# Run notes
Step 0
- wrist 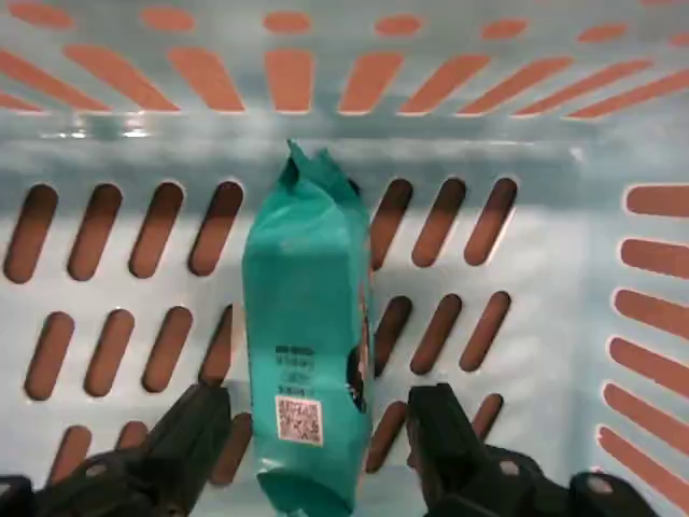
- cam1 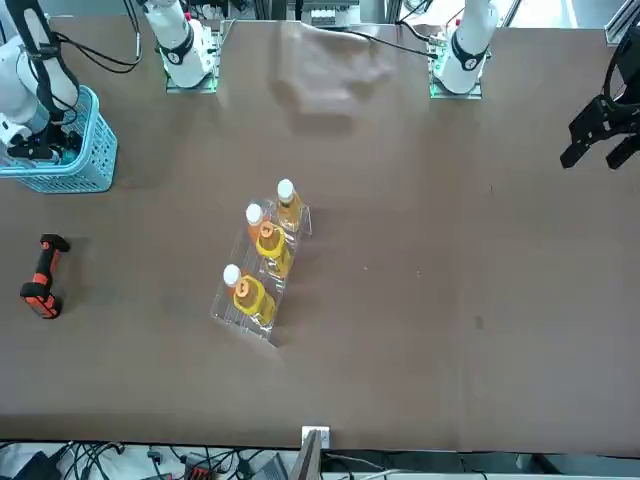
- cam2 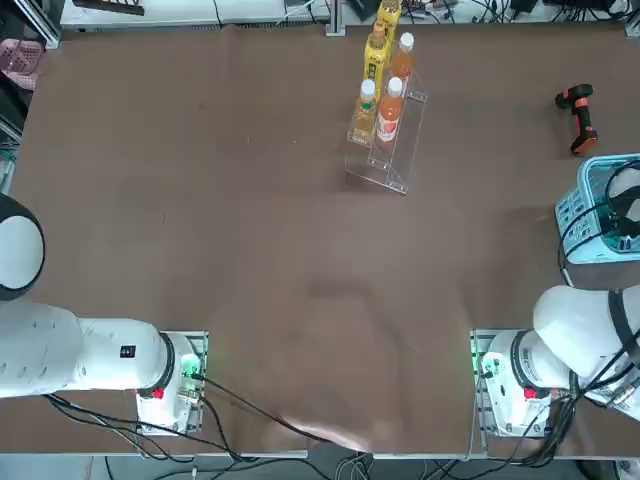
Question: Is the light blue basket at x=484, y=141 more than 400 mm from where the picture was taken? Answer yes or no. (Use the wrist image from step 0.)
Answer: no

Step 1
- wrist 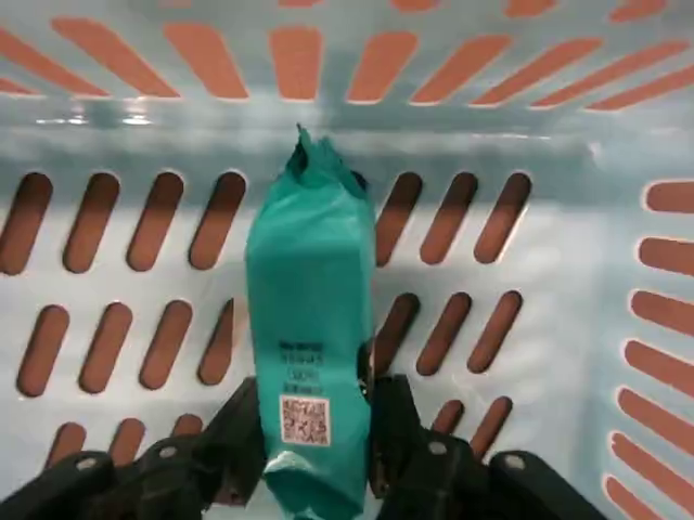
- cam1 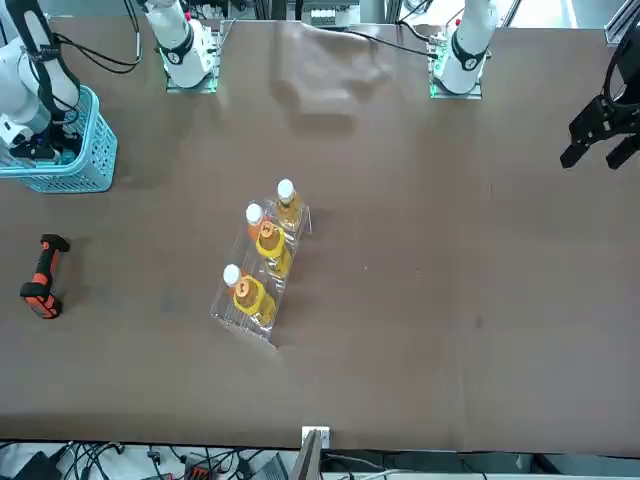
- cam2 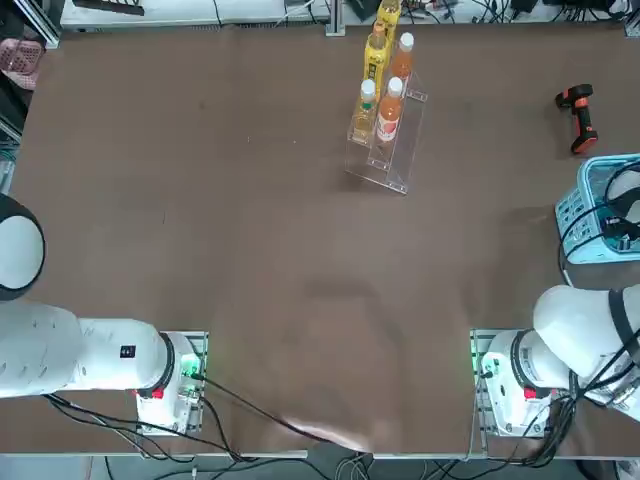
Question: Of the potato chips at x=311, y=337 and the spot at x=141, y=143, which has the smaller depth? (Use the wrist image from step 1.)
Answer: The potato chips at x=311, y=337 are in front.

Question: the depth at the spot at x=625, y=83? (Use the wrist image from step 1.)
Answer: Estimated at 111 mm.

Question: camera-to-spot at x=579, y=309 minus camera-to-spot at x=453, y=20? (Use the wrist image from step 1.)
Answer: Close to 99 mm.

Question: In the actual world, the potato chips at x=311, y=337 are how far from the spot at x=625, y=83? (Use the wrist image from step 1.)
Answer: Best guess: 107 mm.

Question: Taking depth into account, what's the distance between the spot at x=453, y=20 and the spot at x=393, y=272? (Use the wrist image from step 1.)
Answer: Straight line: 101 mm.

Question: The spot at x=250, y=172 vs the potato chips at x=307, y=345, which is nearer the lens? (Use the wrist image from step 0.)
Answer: The potato chips at x=307, y=345, I think.

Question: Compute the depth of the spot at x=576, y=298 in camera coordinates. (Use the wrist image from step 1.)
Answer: Its depth is about 173 mm.

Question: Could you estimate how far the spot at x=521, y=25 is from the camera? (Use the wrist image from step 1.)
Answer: 77 mm or so.

